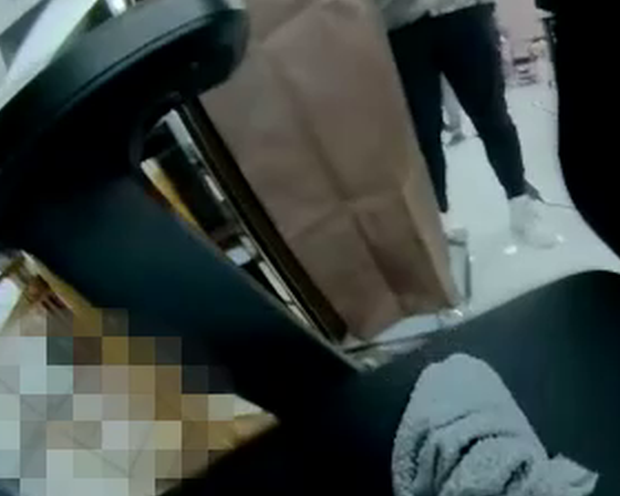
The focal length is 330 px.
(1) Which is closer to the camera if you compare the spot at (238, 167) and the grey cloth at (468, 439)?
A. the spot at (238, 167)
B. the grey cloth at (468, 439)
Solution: B
